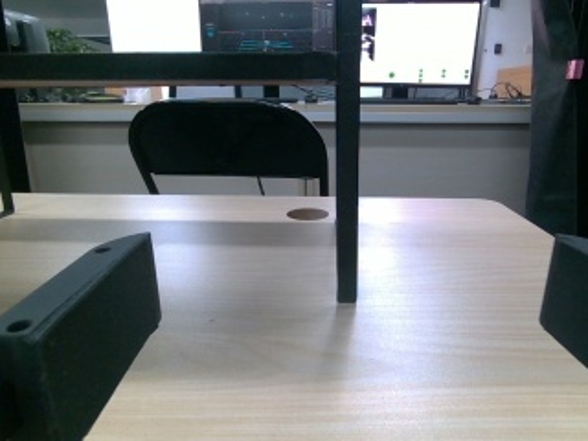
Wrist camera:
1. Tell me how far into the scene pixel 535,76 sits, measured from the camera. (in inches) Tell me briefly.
From the viewpoint of this photo, pixel 535,76 is 48.3 in away.
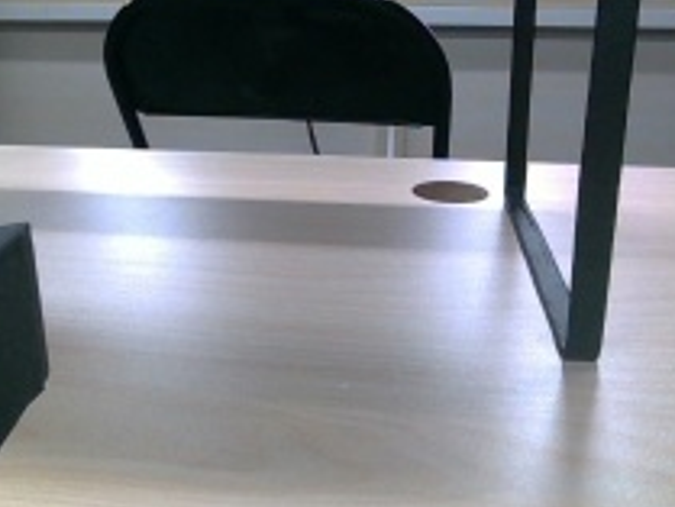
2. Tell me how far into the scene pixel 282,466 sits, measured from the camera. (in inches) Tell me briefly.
From the viewpoint of this photo, pixel 282,466 is 7.1 in away.
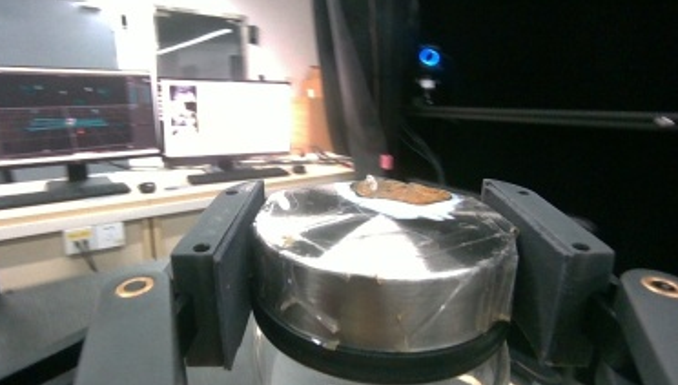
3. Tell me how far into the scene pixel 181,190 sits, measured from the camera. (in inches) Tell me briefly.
From the viewpoint of this photo, pixel 181,190 is 58.6 in away.
